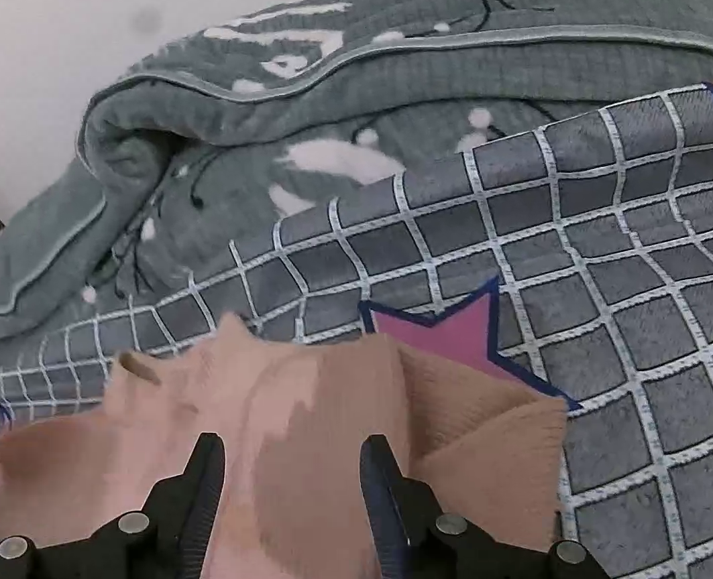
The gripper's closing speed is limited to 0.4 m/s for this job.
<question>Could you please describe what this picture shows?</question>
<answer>A black two-fingered gripper is held over a pinkish-tan piece of fabric on a bed-like surface, with other patterned textiles behind it.</answer>
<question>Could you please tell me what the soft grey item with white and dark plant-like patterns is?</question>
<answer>A bunched-up blanket.</answer>
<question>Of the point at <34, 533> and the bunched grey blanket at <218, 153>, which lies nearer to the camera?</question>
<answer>point at <34, 533></answer>
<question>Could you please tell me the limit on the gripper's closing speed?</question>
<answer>The gripper's closing speed is limited to 0.4 m/s.</answer>
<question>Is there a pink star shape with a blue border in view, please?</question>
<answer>Yes, there is.</answer>
